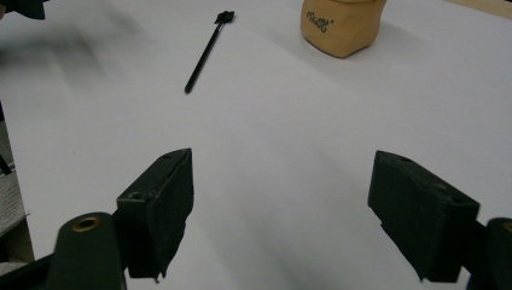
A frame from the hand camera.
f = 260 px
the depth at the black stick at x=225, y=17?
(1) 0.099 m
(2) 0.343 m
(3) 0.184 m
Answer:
(2)
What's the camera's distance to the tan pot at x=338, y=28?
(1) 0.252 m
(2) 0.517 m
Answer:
(1)
